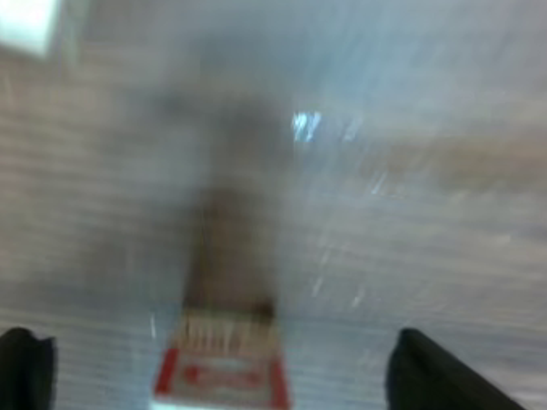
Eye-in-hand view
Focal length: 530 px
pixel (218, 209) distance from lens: 0.166 meters.
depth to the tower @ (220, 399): 0.117 meters.
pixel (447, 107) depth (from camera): 0.166 meters.
